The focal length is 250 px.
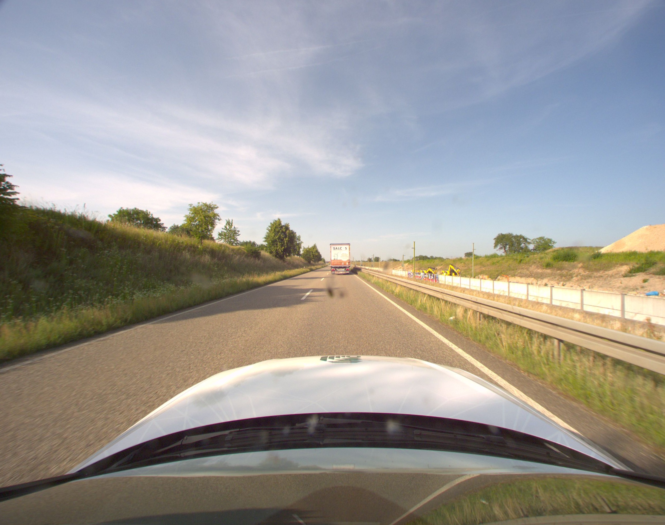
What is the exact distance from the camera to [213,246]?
82.2ft

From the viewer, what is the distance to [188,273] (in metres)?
16.0

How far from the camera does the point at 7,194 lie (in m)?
8.53

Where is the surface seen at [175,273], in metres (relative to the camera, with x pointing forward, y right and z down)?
(15.13, -9.80, 0.75)

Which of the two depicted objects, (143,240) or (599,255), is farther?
(599,255)

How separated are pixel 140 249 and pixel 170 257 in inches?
72.1

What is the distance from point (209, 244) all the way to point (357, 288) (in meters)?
16.8

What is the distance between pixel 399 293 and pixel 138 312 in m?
9.07

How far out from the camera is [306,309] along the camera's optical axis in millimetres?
8519

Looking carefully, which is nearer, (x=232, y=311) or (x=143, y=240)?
(x=232, y=311)

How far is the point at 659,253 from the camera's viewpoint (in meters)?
40.1

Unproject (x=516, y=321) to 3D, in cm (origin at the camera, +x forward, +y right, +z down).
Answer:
(423, 305, 101)

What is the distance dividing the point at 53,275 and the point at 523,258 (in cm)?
7627

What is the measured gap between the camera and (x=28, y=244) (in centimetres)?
940

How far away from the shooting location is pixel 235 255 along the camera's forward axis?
93.8ft

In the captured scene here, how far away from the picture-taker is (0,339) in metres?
4.36

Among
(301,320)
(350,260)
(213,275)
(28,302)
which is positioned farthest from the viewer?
(350,260)

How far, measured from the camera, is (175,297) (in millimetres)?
8997

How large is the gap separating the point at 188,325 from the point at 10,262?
23.9 ft

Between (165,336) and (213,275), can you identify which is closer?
(165,336)

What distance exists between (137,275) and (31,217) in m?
4.29

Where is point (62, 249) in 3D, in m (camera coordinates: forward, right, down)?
(10.39, -11.45, -0.47)

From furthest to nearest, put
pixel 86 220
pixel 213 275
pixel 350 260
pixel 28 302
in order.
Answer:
pixel 350 260 > pixel 213 275 > pixel 86 220 > pixel 28 302
